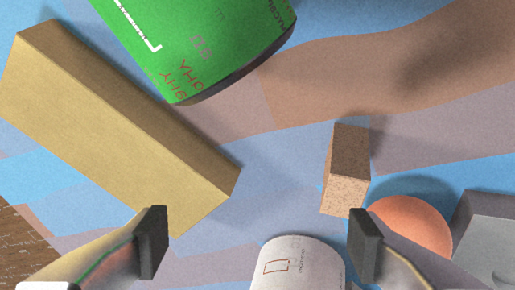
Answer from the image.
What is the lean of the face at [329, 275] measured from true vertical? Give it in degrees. ~0°
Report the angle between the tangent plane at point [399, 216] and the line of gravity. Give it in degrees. ~13°
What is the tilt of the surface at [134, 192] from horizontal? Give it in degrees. ~0°
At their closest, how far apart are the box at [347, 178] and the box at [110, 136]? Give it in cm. ~6.3 cm
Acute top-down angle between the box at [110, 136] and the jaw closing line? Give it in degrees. ~40°
